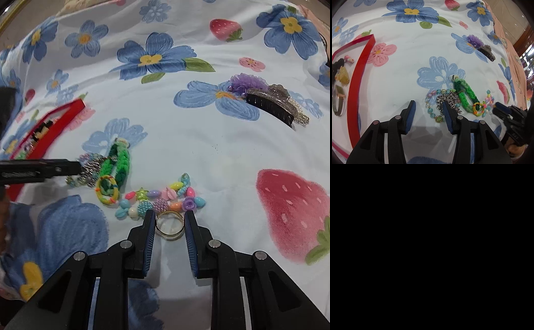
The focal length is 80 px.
**Question:** How far is the spot at (409, 64) from where the picture was taken, in centimeters? Leave out the unit.
**Answer:** 14.6

**Question:** what depth is the spot at (462, 47) at
Give it in centimeters. Leave out the unit.
**Answer:** 21.4

**Question:** Which is nearer to the camera, would you say: the spot at (450, 114) or the spot at (486, 117)?
**Answer:** spot at (450, 114)

**Question:** distance camera the spot at (391, 109)
Give it in centimeters. Leave out the unit.
**Answer:** 10.5

**Question:** If I'm looking through this camera, how far away is the spot at (460, 64), in centimeters? Leave out the unit.
**Answer:** 18.0

**Question:** I need the actual distance from the spot at (450, 114) to the spot at (391, 109), not the on-screen one. Give it in centimeters. Leave out the unit.
**Answer:** 8.5

